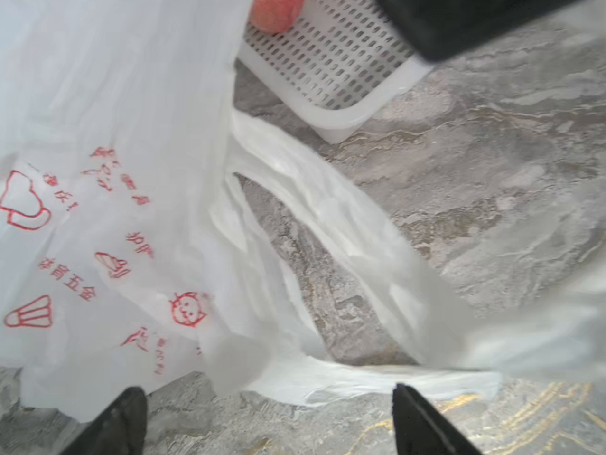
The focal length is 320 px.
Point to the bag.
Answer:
(59, 233)

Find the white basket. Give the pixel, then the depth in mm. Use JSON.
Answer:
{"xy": [345, 60], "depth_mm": 364}

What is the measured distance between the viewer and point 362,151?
33.6cm

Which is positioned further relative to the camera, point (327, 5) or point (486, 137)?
point (327, 5)

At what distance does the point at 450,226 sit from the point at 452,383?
0.413 ft

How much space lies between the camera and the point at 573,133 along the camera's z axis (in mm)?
323

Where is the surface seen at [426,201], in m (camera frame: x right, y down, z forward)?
(0.115, -0.024, 0.317)

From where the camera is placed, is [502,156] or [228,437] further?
[502,156]

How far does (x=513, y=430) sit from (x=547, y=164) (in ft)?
0.709

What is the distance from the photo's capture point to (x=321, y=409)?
0.278 m

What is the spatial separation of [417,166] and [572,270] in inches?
5.86

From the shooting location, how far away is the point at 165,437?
28.2 centimetres

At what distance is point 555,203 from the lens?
0.308m

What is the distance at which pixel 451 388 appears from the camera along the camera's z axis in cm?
27.4

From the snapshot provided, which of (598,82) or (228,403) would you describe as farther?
(598,82)

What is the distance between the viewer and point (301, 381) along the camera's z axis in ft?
0.901

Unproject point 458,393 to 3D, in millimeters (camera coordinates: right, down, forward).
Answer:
(124, 126, 274)

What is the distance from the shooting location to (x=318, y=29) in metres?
0.378

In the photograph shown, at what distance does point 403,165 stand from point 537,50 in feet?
0.584
